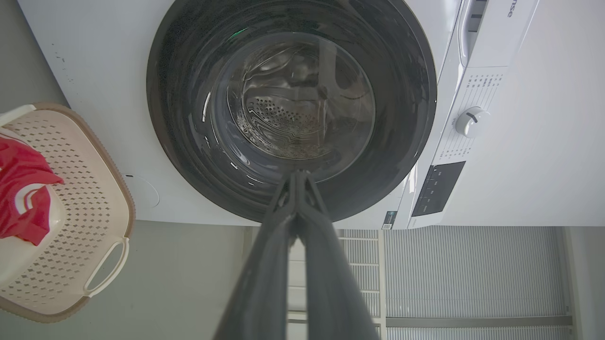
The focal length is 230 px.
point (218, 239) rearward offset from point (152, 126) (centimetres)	81.3
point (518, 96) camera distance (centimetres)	41.5
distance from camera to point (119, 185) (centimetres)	44.7
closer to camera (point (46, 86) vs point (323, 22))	point (323, 22)
